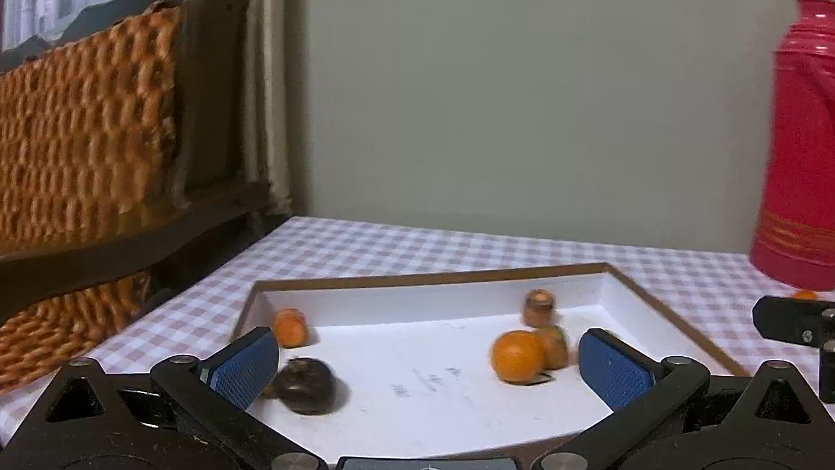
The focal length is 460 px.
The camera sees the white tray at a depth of 366 millimeters.
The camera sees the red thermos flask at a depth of 392 millimeters.
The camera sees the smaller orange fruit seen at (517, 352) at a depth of 308 millimeters.
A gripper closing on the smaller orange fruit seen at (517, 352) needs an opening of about 38 millimeters.
